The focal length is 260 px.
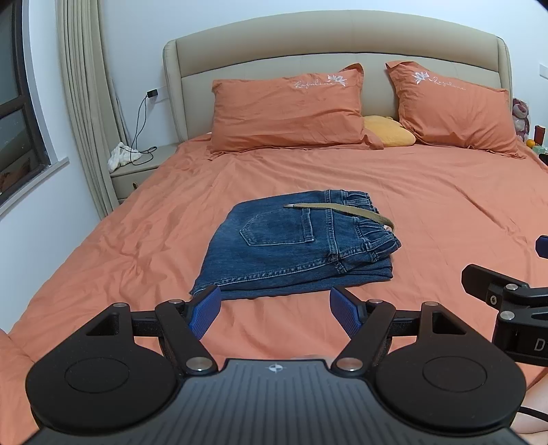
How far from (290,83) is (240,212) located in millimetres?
685

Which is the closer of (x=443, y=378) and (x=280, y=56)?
(x=443, y=378)

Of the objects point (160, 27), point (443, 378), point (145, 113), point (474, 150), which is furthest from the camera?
point (145, 113)

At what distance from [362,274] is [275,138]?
2.287 ft

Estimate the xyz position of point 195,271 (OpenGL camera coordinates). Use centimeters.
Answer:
(-14.6, -7.4, -43.0)

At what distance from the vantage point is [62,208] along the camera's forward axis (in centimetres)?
100.7

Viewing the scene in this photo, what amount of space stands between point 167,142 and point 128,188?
0.40 metres

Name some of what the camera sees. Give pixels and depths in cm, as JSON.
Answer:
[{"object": "headboard", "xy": [343, 44], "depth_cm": 93.7}]

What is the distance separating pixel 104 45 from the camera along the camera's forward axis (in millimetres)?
1022

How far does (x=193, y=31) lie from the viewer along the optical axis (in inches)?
40.69

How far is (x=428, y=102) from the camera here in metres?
0.83

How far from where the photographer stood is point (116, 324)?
2.94 inches

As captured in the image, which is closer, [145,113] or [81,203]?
[81,203]

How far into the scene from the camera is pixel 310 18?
2.899 ft

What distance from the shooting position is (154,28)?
3.331 feet

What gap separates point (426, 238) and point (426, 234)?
0.01m

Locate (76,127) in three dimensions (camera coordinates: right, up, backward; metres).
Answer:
(-1.135, 0.577, -1.010)

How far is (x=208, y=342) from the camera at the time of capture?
315mm
